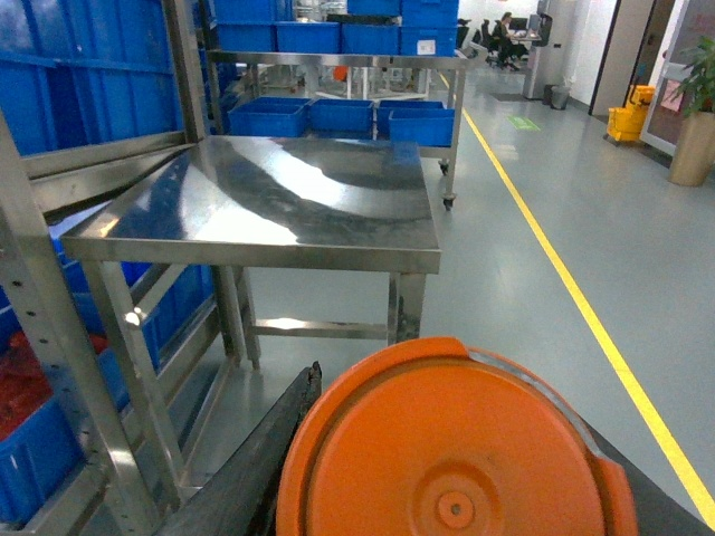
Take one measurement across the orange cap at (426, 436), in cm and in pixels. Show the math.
Physical span ≈ 4.4 cm
Opposite edges: (295, 436), (591, 436)
Apparent span = 591 − 295 = 296 px
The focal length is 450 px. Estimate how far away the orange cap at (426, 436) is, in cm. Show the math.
Distance = focal length × physical span / apparent span = 450 × 4.4 / 296 = 6.7 cm
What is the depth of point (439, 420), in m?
0.06
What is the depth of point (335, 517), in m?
0.06
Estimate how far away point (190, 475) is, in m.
0.98
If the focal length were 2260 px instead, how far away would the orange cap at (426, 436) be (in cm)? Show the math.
Distance = focal length × physical span / apparent span = 2260 × 4.4 / 296 = 33.6 cm
